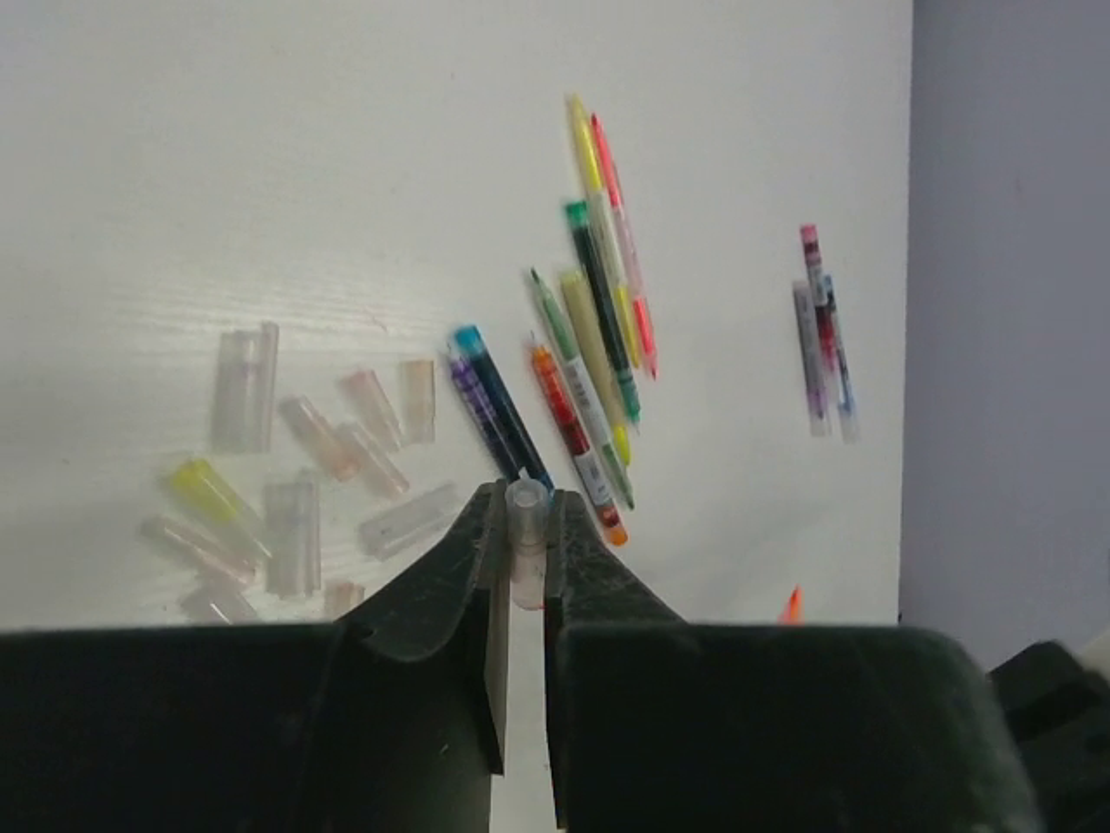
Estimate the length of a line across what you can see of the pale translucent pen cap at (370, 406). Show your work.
Actual size ~ 3.3 cm
Endpoints: (354, 373), (393, 450)
Size in the image = sqrt((393 - 354)**2 + (450 - 373)**2) = 86 px
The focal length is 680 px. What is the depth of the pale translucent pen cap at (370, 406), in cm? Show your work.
Distance = focal length * actual size / size in the image = 680 * 3.3 / 86 = 26.1 cm
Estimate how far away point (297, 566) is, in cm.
23.6
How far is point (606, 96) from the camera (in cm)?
33.5
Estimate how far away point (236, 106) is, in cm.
21.6
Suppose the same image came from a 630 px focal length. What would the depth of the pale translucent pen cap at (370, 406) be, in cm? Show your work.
Distance = focal length * actual size / size in the image = 630 * 3.3 / 86 = 24.2 cm
